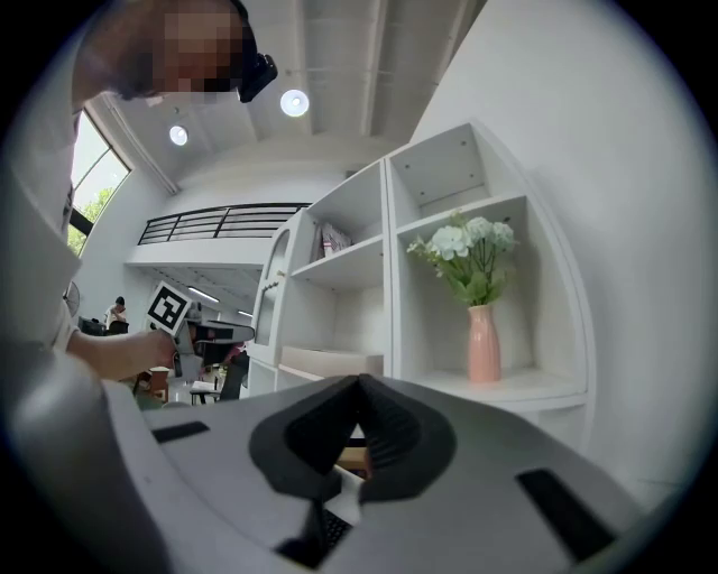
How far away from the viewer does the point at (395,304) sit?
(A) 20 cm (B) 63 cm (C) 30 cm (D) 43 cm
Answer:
C
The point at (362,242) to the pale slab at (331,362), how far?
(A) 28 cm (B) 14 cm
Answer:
A
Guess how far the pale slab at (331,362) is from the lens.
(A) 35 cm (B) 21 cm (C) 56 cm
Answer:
A
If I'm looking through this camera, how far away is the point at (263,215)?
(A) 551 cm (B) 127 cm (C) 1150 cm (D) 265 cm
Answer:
D
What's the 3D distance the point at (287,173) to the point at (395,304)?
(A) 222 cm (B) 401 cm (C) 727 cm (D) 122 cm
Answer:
B
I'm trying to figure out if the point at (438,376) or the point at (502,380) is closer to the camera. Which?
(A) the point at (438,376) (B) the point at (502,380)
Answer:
B
